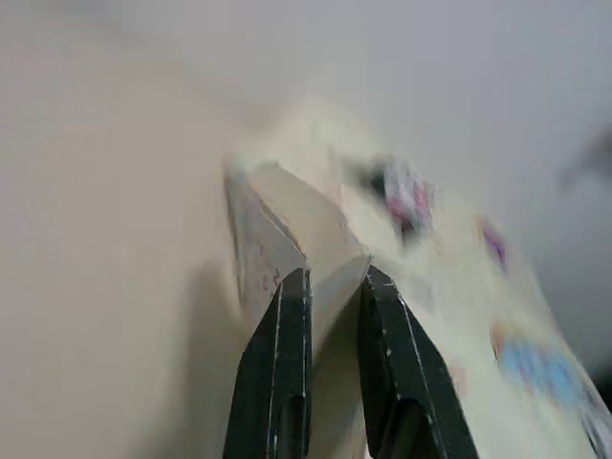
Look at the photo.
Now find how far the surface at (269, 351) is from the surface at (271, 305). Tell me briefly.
Approximately 13 mm.
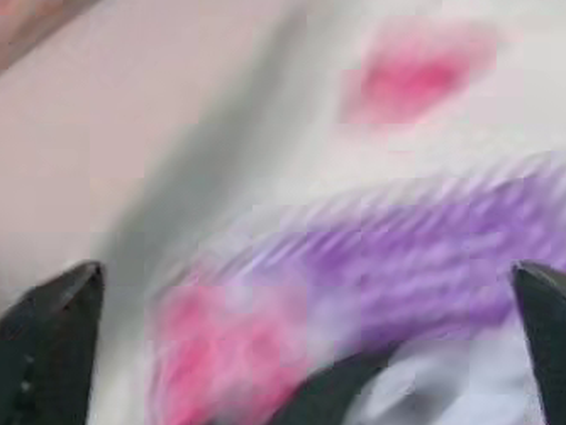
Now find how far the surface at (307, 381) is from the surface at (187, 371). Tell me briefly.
Approximately 54 mm.
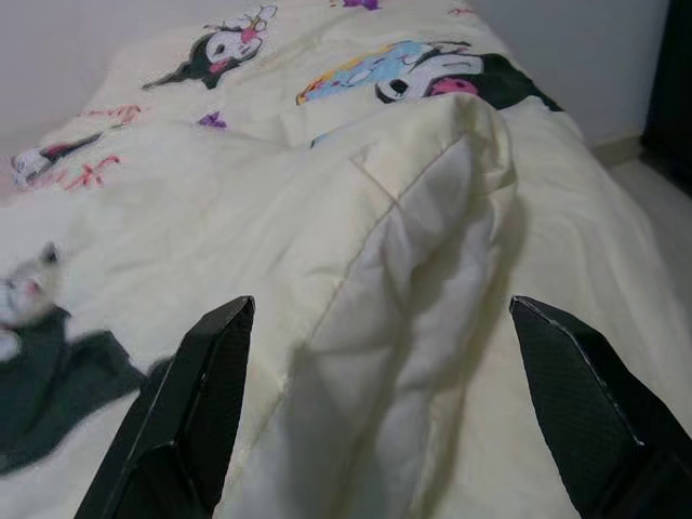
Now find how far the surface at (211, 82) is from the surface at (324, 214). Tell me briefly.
Approximately 564 mm.
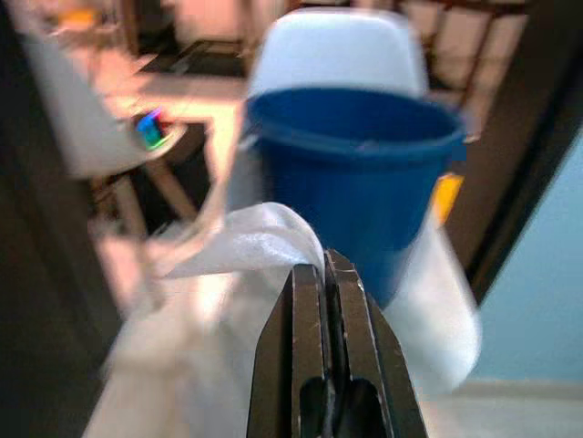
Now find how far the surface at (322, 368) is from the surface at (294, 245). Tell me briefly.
Approximately 44 mm.
